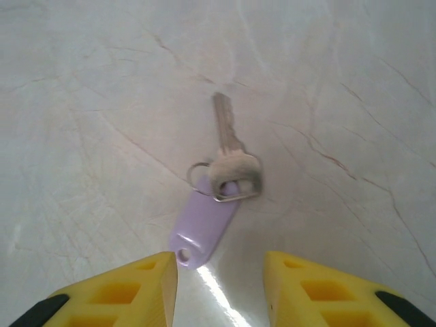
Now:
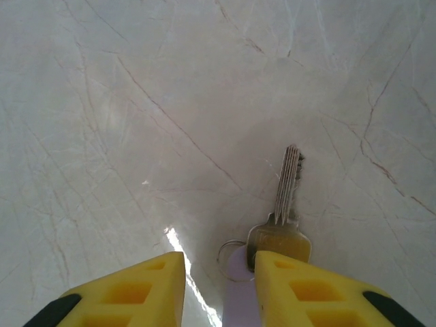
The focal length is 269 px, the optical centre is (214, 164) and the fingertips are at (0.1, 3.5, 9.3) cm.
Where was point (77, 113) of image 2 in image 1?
[77, 165]
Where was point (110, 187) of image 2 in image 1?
[110, 222]
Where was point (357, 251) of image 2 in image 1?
[326, 239]
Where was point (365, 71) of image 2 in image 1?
[299, 79]
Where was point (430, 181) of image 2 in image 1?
[376, 161]
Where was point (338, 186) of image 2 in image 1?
[297, 182]
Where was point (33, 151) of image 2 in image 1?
[48, 204]
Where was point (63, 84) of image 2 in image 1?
[63, 144]
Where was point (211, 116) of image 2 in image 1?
[181, 145]
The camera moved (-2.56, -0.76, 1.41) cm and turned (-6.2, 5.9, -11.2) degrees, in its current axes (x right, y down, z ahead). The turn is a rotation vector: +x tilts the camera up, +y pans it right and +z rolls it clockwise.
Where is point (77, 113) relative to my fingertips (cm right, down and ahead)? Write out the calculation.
Same point in image 1: (77, 165)
Lens distortion: small
Corrected for the turn = (77, 165) rotated by (6.2, -5.9, 11.2) degrees = (44, 104)
Shift in x = 44 − 77 = -33 px
Pixels from centre = 44 − 214 = -170 px
Depth = (focal length × move right − pixels from centre × move ahead) ÷ shift = (269 × (-2.56) − (-170) × 1.41) ÷ (-33) = (-688.64 − (-239.7)) ÷ (-33) = -448.94 ÷ (-33) = 13.6 cm
Right of the camera = (x − centre x) × depth ÷ focal length = (77 − 214) × 13.6 ÷ 269 = -6.9 cm
Down from the camera = (y − centre y) × depth ÷ focal length = (113 − 164) × 13.6 ÷ 269 = -2.6 cm
Offset = (right, down, depth) − fingertips = (-6.9, -2.6, 13.6) − (0.1, 3.5, 9.3) = (-7.0, -6.1, 4.3) cm
Would closing now pinch that exact spot? no
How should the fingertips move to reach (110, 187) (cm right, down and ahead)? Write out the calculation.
Same point in image 1: (110, 222)
Lens distortion: small
Corrected for the turn = (110, 222) rotated by (6.2, -5.9, 11.2) degrees = (72, 170)
Shift in x = 72 − 110 = -38 px
Pixels from centre = 72 − 214 = -142 px
Depth = (focal length × move right − pixels from centre × move ahead) ÷ shift = (269 × (-2.56) − (-142) × 1.41) ÷ (-38) = (-688.64 − (-200.22)) ÷ (-38) = -488.42 ÷ (-38) = 12.9 cm
Right of the camera = (x − centre x) × depth ÷ focal length = (110 − 214) × 12.9 ÷ 269 = -5.0 cm
Down from the camera = (y − centre y) × depth ÷ focal length = (187 − 164) × 12.9 ÷ 269 = 1.1 cm
Offset = (right, down, depth) − fingertips = (-5.0, 1.1, 12.9) − (0.1, 3.5, 9.3) = (-5.1, -2.4, 3.6) cm
Would closing now pinch that exact spot? no
